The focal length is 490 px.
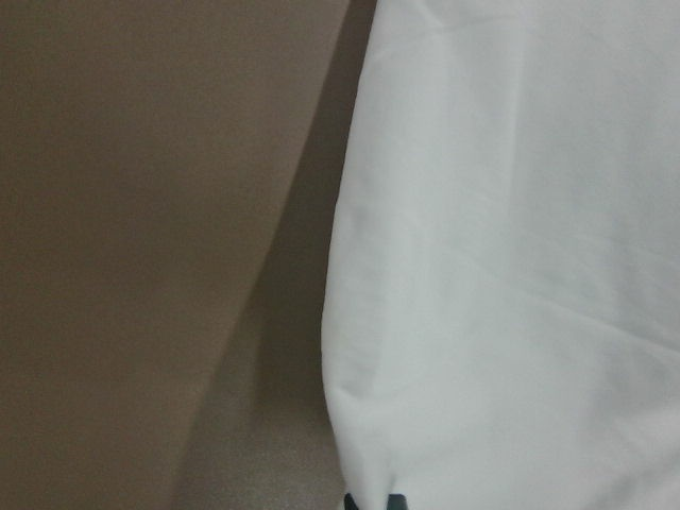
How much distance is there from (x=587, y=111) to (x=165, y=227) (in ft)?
0.620

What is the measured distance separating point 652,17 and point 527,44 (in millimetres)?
73

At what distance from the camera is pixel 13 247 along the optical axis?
0.527 ft

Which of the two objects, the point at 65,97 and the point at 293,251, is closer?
the point at 65,97

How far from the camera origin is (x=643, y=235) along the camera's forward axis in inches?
9.55

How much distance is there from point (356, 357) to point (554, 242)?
4.33 inches

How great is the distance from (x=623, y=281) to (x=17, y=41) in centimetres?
26.6

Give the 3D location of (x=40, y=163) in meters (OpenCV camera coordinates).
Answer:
(-0.098, -0.031, 0.160)

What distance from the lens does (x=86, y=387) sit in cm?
17.3

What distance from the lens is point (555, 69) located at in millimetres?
215

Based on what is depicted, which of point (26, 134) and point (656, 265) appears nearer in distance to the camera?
point (26, 134)

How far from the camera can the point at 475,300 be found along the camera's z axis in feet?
0.696

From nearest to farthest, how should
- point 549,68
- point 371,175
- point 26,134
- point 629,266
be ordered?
point 26,134
point 371,175
point 549,68
point 629,266

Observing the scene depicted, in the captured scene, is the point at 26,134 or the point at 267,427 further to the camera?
the point at 267,427

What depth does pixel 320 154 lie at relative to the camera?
7.47 inches

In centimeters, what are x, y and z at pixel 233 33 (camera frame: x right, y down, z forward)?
(-3.8, -7.9, 17.5)

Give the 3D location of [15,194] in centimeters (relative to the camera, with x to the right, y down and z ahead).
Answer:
(-10.5, -2.0, 15.9)

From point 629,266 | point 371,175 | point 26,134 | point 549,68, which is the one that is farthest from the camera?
point 629,266

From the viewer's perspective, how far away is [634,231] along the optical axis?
0.240m

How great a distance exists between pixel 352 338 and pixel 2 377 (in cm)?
11.9

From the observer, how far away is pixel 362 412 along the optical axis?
179mm

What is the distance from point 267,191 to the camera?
0.607ft

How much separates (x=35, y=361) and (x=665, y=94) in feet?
0.960
